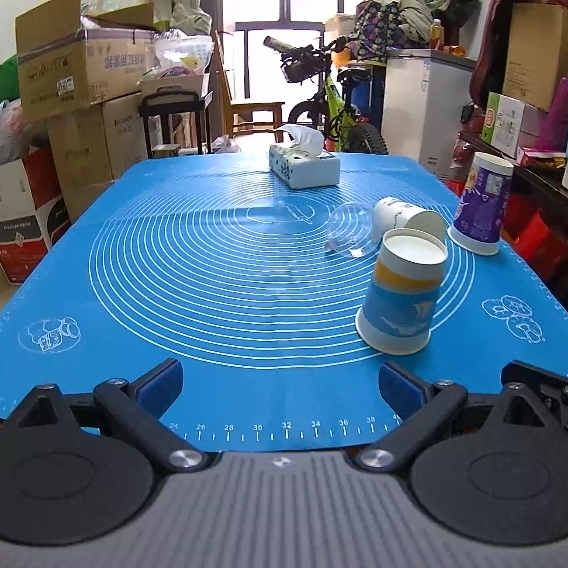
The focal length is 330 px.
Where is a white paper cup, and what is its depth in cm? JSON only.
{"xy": [395, 316], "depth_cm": 23.7}
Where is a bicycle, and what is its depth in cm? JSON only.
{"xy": [312, 64], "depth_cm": 134.8}
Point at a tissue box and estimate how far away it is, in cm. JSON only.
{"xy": [303, 170], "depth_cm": 51.3}
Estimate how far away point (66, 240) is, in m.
0.412
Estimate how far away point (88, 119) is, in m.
0.738
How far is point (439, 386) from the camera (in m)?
0.098
